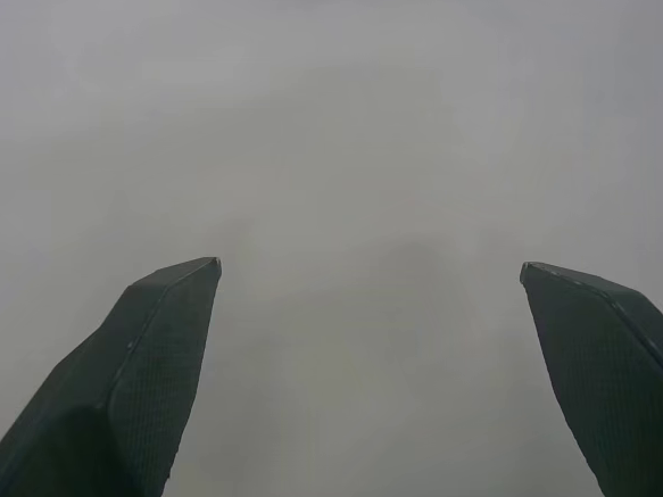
Please determine whether the surface at (218, 267) is closer to the camera than the surface at (151, 382).

no

Report the point-to-point distance between the surface at (152, 440) and the surface at (611, 345). Use mm. Roughly is fine.

71 mm

How far off is the surface at (620, 461) from whoever took this picture? Use mm. Roughly is fine.

65 mm

Depth estimate for the surface at (152, 440), please. Use mm. Roughly is fine.

67 mm

Looking at this photo, what's the depth of the surface at (158, 280)? Use mm. Roughly is fine.

78 mm

What's the distance to the surface at (611, 345) from the camera position? Use mm. Roughly is fine.

68 mm

What distance is the surface at (589, 361) from the camera at? Use mm. Roughly is fine.

73 mm

